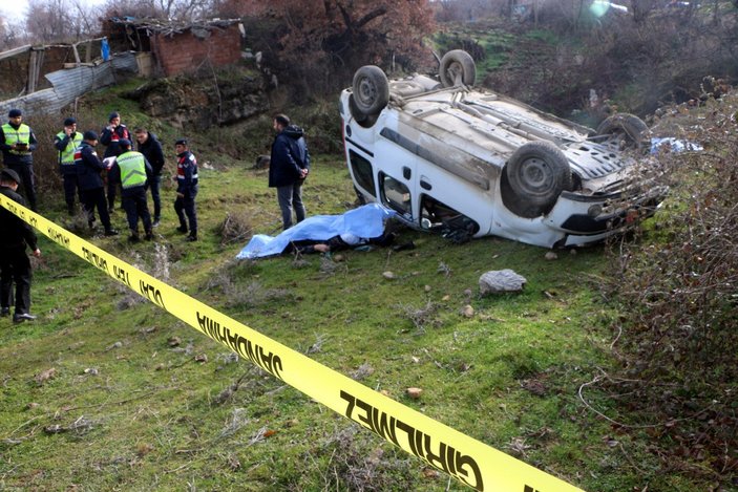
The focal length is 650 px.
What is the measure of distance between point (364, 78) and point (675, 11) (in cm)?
1217

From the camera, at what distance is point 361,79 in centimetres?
805

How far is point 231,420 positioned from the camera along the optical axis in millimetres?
4289

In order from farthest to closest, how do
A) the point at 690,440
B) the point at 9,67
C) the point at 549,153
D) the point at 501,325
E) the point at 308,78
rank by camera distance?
1. the point at 308,78
2. the point at 9,67
3. the point at 549,153
4. the point at 501,325
5. the point at 690,440

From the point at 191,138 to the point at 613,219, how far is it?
1086 cm

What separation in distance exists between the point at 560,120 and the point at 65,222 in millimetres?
7384

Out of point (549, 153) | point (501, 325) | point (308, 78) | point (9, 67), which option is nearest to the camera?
point (501, 325)

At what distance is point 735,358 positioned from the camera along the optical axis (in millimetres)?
3678

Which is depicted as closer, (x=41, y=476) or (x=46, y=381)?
(x=41, y=476)

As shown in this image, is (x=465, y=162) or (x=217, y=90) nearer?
(x=465, y=162)

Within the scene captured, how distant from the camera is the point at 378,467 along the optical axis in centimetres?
355

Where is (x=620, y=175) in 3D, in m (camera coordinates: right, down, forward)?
(2.44, -0.68, 6.32)

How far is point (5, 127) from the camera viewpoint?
9.54 metres

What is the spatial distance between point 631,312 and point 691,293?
0.96m

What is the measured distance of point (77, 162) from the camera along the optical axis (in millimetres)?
9516

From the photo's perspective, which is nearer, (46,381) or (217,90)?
(46,381)

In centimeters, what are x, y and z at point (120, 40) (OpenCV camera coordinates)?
(-603, -499, 1584)

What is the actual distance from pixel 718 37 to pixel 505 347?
13.0 meters

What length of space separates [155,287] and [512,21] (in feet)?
72.2

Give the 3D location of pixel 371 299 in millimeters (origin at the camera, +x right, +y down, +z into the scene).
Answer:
(21, 524, 6387)

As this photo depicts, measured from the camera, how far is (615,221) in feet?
20.7

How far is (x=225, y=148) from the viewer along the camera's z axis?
14906 mm

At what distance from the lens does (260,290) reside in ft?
22.9
